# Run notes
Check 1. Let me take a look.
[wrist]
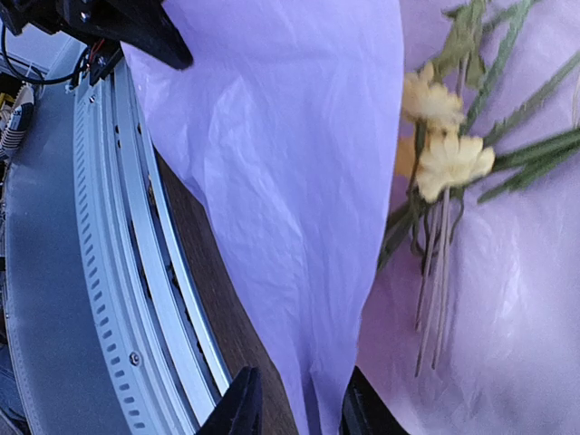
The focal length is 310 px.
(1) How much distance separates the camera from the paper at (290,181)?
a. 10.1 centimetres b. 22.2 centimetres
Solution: a.
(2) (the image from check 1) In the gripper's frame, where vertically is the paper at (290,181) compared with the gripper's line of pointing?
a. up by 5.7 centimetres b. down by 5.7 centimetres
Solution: a.
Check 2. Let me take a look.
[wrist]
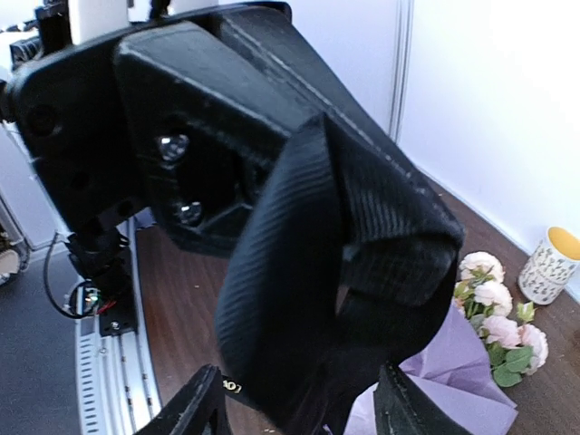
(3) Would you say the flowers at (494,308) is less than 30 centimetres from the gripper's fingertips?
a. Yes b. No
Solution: b.
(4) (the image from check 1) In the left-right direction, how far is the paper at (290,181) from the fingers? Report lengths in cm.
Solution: Left by 0.3 centimetres.
